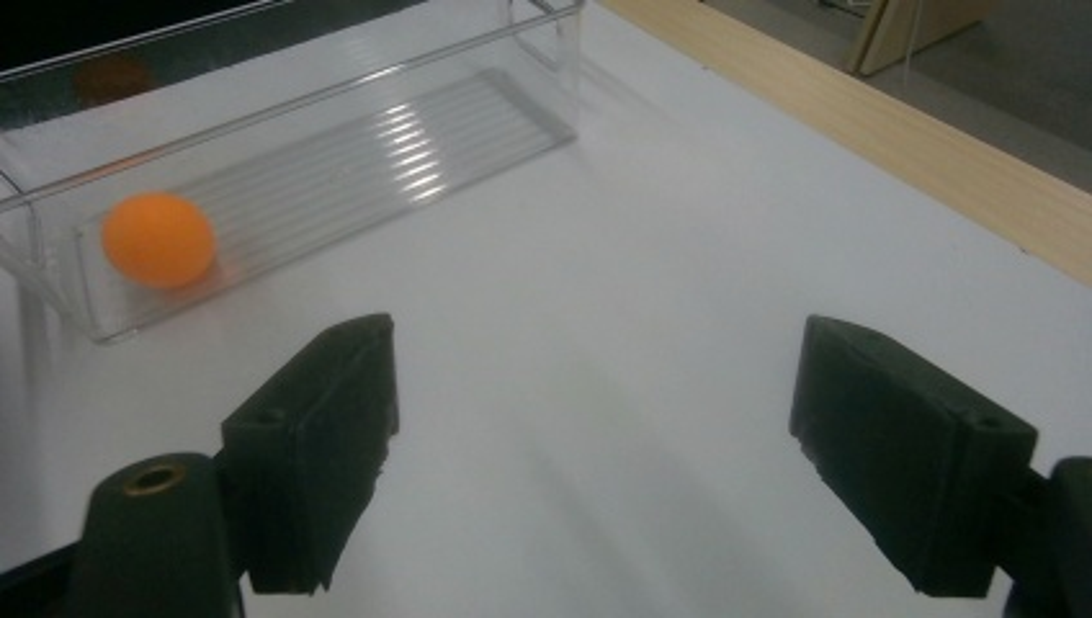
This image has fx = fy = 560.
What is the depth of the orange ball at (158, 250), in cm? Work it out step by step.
True span ≈ 4.2 cm
Edges: (158, 191), (158, 289)
Span in pixels = 289 - 191 = 98 px
Distance = focal length · true span / span in pixels = 560 · 4.2 / 98 = 24.0 cm
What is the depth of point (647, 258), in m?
0.256
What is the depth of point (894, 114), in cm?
35.1
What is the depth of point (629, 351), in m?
0.226
